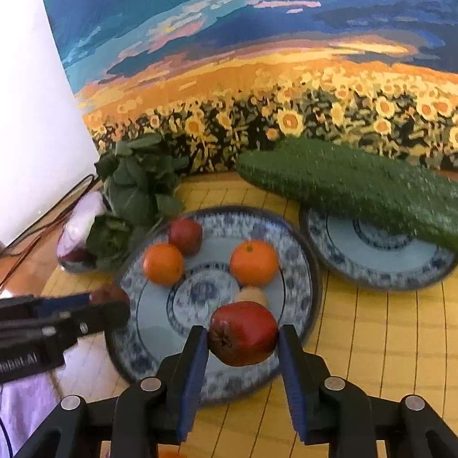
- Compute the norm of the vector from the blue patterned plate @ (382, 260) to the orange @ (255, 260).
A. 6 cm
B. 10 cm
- B.
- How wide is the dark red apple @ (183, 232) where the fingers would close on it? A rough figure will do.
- 3 cm
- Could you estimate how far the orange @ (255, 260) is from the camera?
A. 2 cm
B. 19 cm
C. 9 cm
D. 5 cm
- B.
